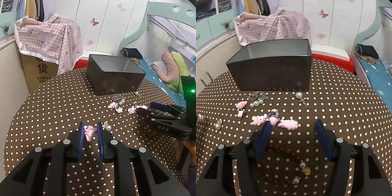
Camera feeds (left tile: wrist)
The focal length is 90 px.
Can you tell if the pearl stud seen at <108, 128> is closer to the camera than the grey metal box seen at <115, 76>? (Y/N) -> Y
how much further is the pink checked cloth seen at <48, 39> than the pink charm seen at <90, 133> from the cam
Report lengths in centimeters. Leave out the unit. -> 39.4
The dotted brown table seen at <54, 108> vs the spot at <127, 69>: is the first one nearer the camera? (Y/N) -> Y
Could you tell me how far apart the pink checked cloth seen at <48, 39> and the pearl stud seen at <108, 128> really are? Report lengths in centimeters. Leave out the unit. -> 70.6
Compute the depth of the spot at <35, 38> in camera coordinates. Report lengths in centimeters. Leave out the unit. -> 48.3
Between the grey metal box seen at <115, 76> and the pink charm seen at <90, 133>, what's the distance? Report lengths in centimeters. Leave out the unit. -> 13.0
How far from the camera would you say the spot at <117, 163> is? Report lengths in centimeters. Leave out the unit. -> 4.9
